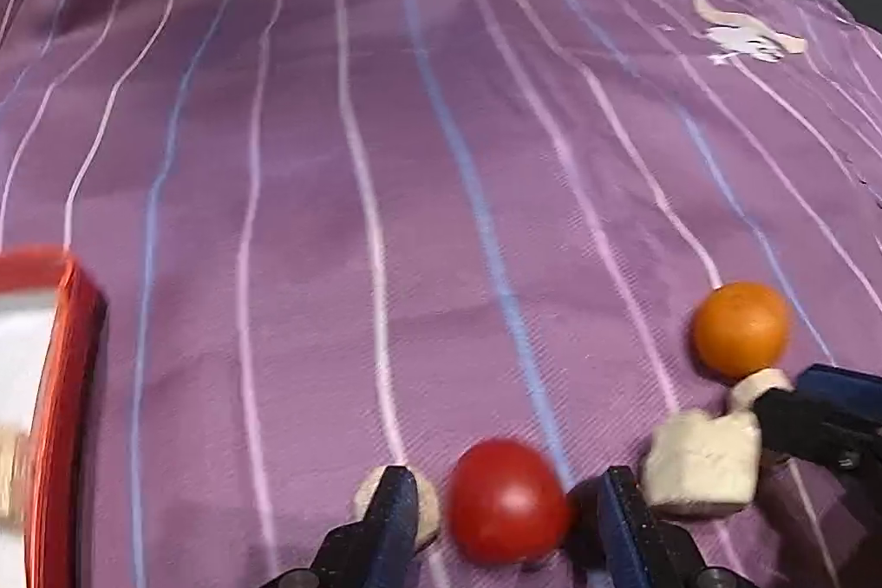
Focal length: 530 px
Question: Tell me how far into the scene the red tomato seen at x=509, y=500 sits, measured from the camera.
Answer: 12.4 centimeters

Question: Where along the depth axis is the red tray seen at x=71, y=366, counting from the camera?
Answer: 12.1 centimeters

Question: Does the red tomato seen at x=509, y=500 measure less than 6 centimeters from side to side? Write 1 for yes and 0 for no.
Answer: 1

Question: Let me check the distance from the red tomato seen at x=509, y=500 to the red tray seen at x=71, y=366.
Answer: 13.6 centimeters

